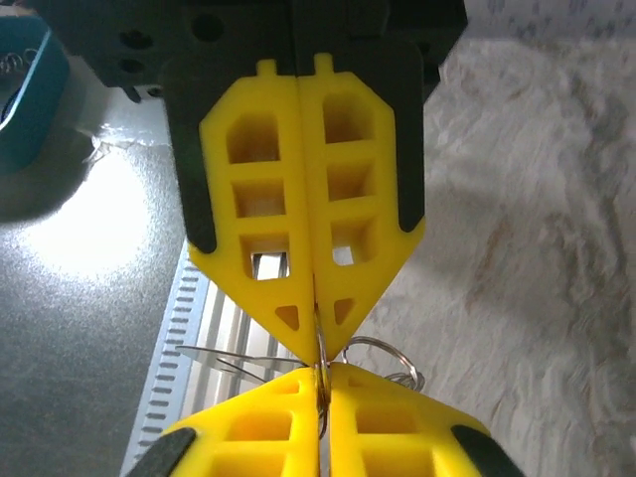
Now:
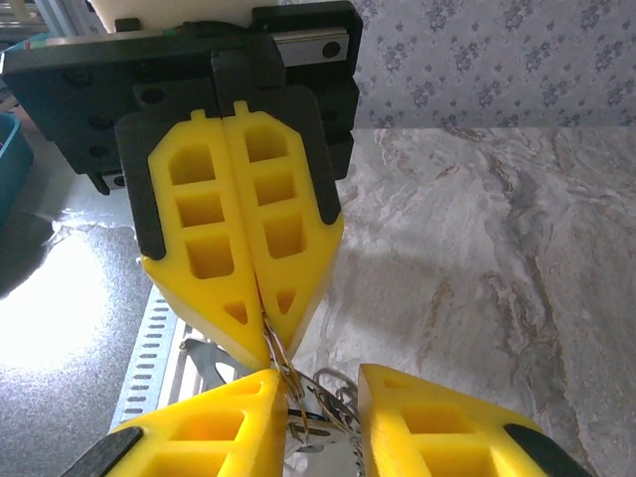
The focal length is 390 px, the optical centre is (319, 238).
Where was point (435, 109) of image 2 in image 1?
[512, 15]
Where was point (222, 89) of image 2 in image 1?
moved
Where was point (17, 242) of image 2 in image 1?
[60, 158]
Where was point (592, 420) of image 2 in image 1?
out of view
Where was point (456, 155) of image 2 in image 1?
[532, 74]
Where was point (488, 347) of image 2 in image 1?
[546, 295]
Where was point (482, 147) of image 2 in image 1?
[565, 65]
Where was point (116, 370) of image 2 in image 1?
[159, 291]
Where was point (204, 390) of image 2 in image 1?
[244, 316]
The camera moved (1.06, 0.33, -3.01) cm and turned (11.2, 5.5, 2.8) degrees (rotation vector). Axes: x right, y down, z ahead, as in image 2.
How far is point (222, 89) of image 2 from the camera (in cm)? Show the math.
Match in image 1: it moved, so can't triangulate
Depth: about 10.3 cm
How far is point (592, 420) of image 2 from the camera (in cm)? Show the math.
Match in image 1: out of view, so can't triangulate
Depth: about 35.7 cm
